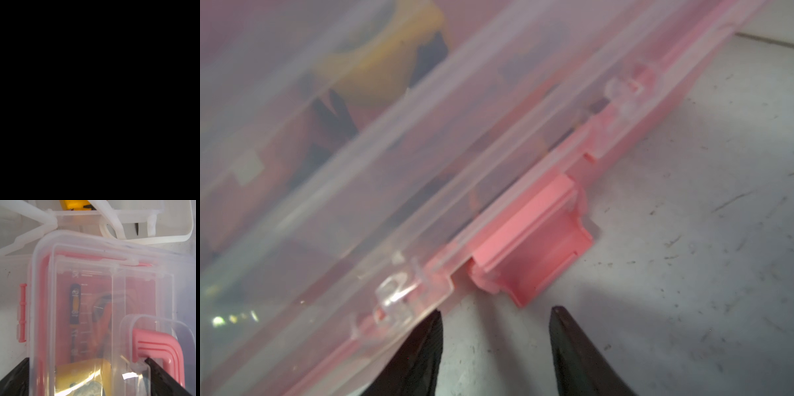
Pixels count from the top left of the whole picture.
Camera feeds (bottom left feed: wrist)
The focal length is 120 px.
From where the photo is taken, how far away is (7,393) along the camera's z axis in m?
0.06

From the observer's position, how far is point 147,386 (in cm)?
8.8

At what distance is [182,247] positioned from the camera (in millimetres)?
298

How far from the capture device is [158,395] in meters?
0.08

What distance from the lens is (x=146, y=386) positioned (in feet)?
0.29

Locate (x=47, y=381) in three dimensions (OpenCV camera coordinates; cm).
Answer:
(-3.4, 5.3, 8.1)

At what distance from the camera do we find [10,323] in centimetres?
16.0

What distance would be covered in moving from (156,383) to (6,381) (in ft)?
0.30

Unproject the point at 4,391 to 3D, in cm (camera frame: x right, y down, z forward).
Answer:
(-5.0, 4.6, 6.2)

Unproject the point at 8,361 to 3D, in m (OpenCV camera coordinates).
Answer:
(-0.122, 0.080, 0.158)

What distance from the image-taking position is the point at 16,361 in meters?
0.16

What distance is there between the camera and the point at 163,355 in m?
0.10

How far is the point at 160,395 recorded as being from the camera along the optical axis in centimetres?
7.8

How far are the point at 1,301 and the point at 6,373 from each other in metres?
0.09
